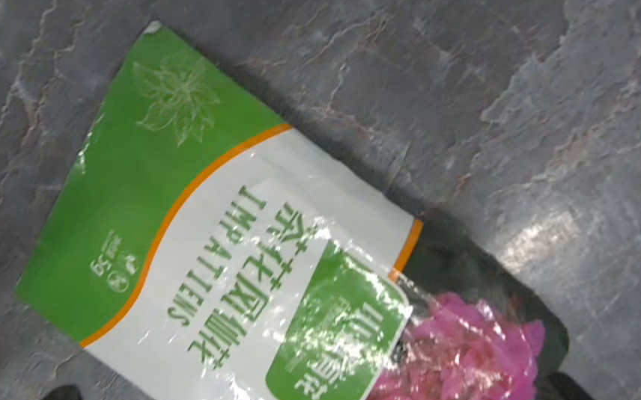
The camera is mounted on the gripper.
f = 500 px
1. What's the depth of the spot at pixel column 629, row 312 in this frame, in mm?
149 mm.
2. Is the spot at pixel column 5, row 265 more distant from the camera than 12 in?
No.
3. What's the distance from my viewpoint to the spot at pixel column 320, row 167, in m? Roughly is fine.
0.14 m.
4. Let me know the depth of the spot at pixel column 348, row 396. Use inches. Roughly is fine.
6 in.
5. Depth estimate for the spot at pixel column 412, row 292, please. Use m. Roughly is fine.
0.15 m.
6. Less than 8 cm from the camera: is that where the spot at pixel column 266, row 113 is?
No.
